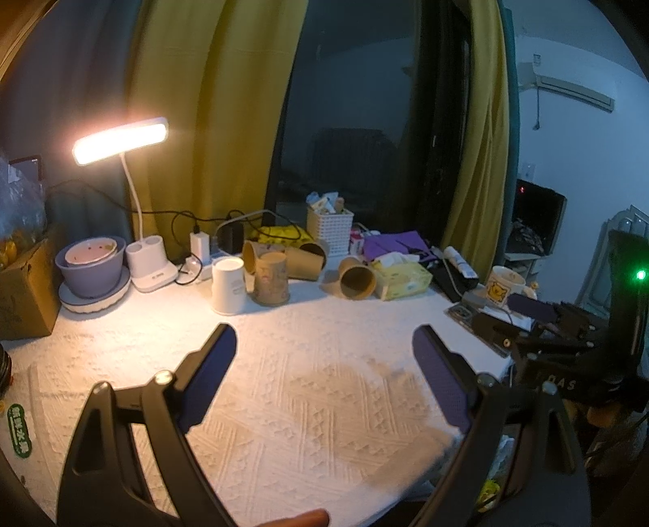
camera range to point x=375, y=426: 9in
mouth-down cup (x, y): x=271, y=278
